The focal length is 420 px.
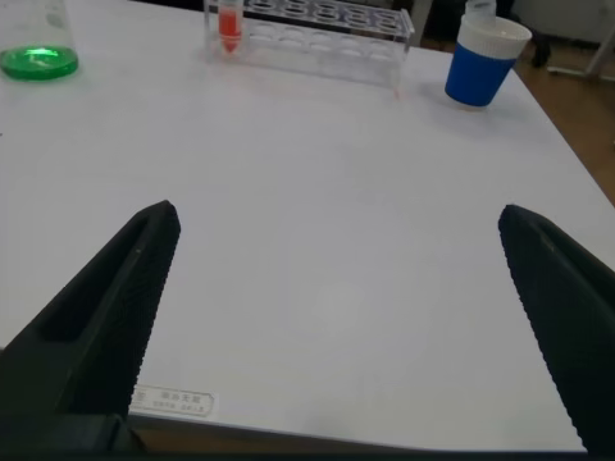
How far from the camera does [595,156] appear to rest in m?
2.006

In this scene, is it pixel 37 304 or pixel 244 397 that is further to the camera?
pixel 37 304

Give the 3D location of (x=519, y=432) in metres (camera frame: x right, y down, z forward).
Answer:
(0.117, 0.111, 0.226)

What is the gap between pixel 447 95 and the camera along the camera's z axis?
527mm

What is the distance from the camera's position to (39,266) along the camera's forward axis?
10.32 inches

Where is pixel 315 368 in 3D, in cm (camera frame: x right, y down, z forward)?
(0.5, 7.9, 23.8)

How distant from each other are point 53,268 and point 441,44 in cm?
319.1

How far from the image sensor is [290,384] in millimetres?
228

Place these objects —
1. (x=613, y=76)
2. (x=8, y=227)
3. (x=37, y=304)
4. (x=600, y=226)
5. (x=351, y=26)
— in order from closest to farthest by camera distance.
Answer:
(x=37, y=304) < (x=8, y=227) < (x=600, y=226) < (x=351, y=26) < (x=613, y=76)

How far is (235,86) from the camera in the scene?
47.6cm

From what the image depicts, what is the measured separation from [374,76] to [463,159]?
177 mm

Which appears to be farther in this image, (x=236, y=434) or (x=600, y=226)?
(x=600, y=226)

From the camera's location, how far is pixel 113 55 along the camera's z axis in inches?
19.34

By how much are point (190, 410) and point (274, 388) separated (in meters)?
0.045

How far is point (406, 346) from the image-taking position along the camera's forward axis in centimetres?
25.6

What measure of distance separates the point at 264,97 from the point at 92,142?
18.7 centimetres

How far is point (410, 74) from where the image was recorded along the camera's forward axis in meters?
0.568

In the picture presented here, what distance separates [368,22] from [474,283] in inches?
13.49

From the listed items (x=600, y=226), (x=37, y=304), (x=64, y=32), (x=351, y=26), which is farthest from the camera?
(x=351, y=26)

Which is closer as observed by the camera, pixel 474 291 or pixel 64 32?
pixel 474 291

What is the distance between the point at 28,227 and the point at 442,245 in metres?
0.302

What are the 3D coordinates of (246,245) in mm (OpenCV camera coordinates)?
(-44, 11, 300)

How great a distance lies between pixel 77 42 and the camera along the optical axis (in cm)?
50.3
